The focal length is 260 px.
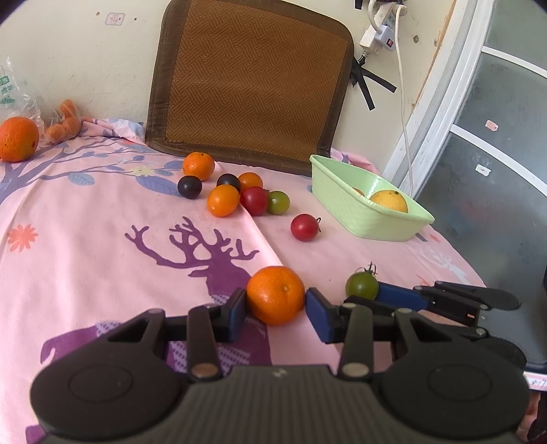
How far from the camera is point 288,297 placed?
143 mm

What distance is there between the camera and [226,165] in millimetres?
383

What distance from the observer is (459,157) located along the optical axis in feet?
1.652

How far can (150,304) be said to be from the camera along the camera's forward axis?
137 millimetres

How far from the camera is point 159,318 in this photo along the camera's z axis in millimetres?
87

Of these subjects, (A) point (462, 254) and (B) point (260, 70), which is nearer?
(B) point (260, 70)

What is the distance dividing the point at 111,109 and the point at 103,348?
1.506 feet

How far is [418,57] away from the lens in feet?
1.605

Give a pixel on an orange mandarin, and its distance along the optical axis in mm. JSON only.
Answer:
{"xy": [275, 295], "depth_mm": 141}

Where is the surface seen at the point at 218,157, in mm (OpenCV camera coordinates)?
(-98, -125, 389)

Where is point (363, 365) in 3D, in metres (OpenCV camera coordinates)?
(0.023, 0.036, 0.061)

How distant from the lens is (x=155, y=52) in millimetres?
314

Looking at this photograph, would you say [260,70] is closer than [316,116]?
Yes

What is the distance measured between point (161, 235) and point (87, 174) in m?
0.140

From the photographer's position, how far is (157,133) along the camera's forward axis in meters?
0.388

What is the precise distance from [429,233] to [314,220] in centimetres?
33.4

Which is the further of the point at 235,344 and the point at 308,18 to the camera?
the point at 308,18

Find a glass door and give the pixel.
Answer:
(495,170)

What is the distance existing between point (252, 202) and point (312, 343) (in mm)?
153
